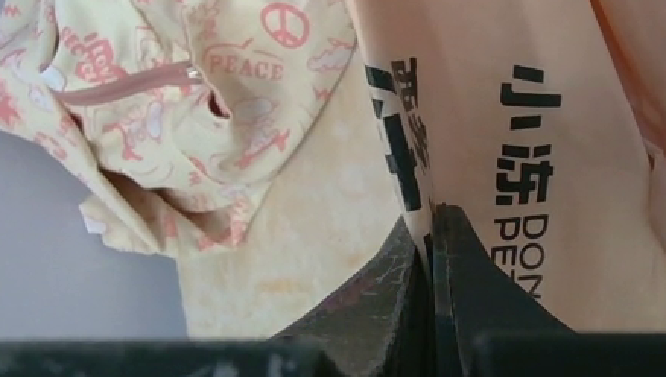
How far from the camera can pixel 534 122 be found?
0.163 meters

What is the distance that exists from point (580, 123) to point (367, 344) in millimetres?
117

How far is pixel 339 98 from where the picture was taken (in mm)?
432

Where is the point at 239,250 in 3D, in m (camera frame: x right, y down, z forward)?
(-0.070, 0.047, 0.547)

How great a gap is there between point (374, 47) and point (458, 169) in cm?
3.9

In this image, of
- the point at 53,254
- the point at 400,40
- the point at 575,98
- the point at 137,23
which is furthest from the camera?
the point at 53,254

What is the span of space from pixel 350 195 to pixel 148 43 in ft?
0.525

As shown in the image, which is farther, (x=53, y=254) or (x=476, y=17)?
(x=53, y=254)

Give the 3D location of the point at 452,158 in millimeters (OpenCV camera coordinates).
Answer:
(28, -7, 151)

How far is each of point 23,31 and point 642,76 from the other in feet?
1.543

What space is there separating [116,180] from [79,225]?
0.436 feet

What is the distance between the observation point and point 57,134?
0.531 m

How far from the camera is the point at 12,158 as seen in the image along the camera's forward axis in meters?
0.610

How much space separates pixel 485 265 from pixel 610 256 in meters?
0.094

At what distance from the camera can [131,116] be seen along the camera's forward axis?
1.589 ft

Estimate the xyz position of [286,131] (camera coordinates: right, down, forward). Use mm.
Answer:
(-29, -38, 447)

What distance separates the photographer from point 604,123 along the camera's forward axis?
17.2 centimetres

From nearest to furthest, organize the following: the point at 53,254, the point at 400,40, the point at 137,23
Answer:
the point at 400,40 → the point at 137,23 → the point at 53,254

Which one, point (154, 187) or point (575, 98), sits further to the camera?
point (154, 187)

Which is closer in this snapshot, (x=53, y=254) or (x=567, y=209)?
(x=567, y=209)

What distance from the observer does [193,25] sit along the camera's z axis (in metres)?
0.386

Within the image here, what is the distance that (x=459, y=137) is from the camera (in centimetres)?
15.3

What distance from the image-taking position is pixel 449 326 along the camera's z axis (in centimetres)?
8.2
